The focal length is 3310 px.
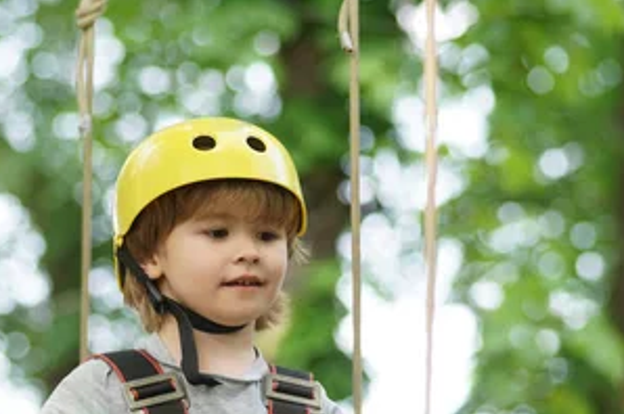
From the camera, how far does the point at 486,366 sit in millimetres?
11982

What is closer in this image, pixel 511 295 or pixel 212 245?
pixel 212 245

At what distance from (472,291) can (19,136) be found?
17.3ft

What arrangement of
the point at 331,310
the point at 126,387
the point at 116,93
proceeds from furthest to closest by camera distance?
the point at 116,93 → the point at 331,310 → the point at 126,387

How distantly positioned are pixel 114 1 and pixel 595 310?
2.27 meters

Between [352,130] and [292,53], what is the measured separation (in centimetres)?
758

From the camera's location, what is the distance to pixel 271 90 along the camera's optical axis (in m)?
12.4

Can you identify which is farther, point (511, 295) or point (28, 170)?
point (28, 170)

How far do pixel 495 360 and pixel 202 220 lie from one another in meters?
7.98

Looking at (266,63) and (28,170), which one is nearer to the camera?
(266,63)

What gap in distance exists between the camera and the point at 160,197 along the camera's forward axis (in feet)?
13.2

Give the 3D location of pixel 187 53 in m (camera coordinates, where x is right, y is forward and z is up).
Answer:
(-0.47, 12.44, 0.58)

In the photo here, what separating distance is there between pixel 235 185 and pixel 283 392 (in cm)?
27

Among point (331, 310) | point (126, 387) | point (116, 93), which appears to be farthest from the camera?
point (116, 93)

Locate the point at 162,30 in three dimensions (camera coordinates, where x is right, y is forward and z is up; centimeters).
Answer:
(-56, 1247, 67)

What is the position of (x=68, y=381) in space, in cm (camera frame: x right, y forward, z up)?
(-29, 395, -21)

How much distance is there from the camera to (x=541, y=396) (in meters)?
12.2

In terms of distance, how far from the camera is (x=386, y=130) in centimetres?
1212

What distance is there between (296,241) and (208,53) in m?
6.92

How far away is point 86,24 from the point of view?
527 centimetres

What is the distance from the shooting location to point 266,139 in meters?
4.10

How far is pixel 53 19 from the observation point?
55.7 feet

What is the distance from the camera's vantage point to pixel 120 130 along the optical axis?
14678mm
